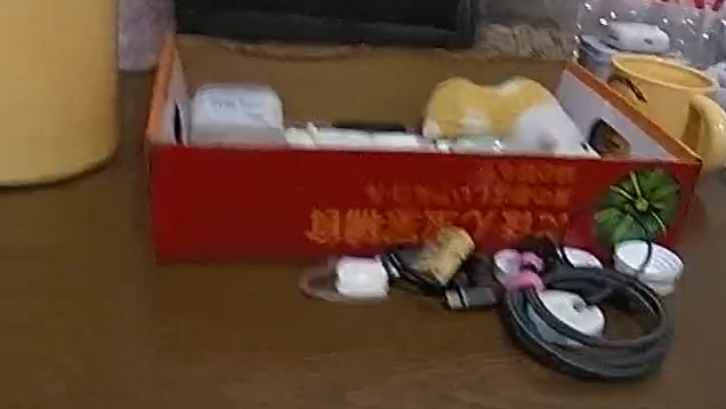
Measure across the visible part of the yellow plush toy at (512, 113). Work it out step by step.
Real span ≈ 10.9 cm
Edge pixels: (427, 103), (572, 120)
Span in the image = √((572 − 427)² + (120 − 103)²) = 146 px
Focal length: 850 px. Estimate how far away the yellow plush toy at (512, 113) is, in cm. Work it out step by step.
Distance = focal length × real span / span in the image = 850 × 10.9 / 146 = 63.5 cm
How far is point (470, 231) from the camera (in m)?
0.49
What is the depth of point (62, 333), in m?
0.38
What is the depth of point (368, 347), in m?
0.41
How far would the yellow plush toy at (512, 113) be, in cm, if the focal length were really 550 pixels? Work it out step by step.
Distance = focal length × real span / span in the image = 550 × 10.9 / 146 = 41.1 cm
